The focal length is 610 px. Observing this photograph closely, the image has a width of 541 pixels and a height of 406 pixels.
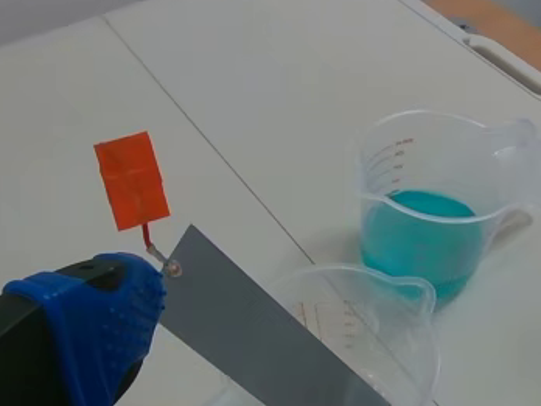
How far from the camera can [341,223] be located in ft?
1.394

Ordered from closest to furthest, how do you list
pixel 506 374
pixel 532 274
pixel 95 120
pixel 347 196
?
pixel 506 374, pixel 532 274, pixel 347 196, pixel 95 120

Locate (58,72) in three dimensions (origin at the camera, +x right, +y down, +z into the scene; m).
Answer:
(-0.178, -0.109, 0.555)

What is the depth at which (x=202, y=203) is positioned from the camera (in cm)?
44.3

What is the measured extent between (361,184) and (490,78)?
0.244 metres

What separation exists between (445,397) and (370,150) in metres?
0.153

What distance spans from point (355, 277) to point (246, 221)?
0.102 metres

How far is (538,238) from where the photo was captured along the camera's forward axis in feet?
1.333

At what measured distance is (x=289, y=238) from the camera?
0.418 m

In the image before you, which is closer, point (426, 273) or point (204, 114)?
point (426, 273)

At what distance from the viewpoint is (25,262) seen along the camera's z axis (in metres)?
0.415

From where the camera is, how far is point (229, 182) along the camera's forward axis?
45.6cm

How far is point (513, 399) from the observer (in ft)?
1.068

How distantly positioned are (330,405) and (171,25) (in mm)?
421

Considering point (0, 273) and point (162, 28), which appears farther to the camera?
point (162, 28)

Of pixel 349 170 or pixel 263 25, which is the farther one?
pixel 263 25

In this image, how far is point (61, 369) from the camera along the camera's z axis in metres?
0.090

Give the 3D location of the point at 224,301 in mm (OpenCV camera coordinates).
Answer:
(-19, 42, 265)

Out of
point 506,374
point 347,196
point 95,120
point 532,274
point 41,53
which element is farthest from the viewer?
point 41,53

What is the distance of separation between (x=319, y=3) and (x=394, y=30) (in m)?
0.083

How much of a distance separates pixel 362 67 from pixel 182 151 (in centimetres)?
18.1

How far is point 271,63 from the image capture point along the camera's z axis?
55.7 cm

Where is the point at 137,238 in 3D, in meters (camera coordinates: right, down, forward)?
(-0.088, 0.025, 0.423)
